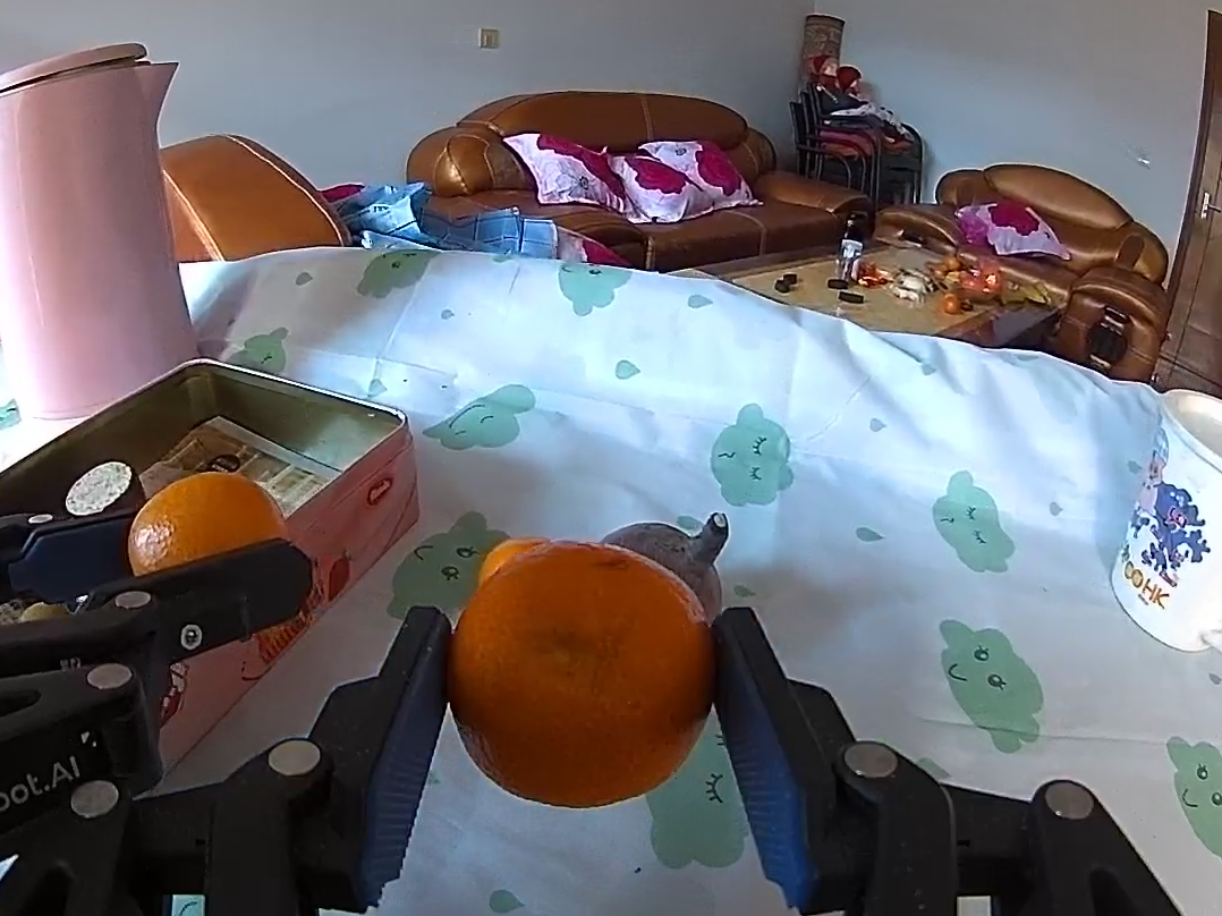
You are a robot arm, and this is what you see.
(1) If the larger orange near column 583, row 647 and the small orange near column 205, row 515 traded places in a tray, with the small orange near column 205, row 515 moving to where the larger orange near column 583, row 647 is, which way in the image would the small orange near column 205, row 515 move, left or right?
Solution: right
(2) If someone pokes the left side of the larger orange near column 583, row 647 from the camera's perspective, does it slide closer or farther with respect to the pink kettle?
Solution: farther
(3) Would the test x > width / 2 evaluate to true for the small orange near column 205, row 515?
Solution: no
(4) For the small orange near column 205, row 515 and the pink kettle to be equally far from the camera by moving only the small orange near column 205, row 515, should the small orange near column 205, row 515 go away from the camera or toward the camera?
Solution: away from the camera
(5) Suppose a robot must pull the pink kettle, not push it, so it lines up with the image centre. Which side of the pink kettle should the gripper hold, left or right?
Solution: right
